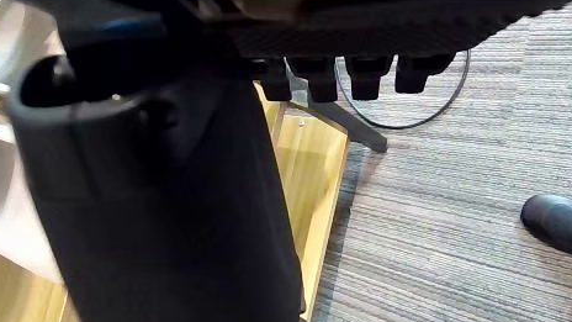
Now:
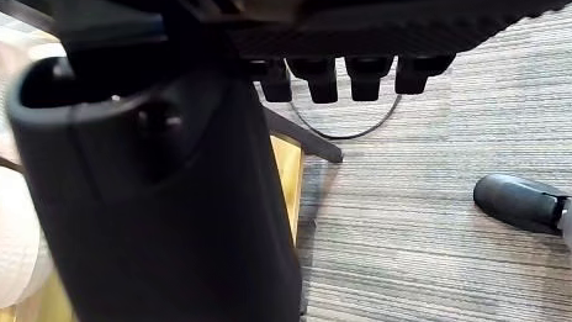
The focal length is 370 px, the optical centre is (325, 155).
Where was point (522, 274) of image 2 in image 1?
[564, 296]
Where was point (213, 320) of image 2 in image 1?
on the gripper
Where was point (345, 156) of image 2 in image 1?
[390, 146]
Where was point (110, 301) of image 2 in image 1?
on the gripper
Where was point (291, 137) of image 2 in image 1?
[341, 123]
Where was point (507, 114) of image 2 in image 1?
out of view
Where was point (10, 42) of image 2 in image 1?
hidden
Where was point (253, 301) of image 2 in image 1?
on the gripper
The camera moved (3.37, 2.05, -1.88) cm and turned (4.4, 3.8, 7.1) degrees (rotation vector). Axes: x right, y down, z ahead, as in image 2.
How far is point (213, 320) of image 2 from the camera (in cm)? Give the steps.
In image 1: it moves with the camera, so can't triangulate
Depth by eye ≈ 5.4 cm
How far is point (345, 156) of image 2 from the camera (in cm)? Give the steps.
In image 1: (390, 146)
Lens distortion: small
Without the rotation = (390, 146) rotated by (-4.4, -3.8, -7.1) degrees = (365, 168)
Shift in x = 365 - 345 = 20 px
Pixels from centre = 365 - 325 = 40 px
Depth = (focal length · move right - pixels from centre · move ahead) / shift = (370 · 3.37 - 40 · (-1.88)) / 20 = (1246.9 - (-75.2)) / 20 = 1322.1 / 20 = 66.1 cm
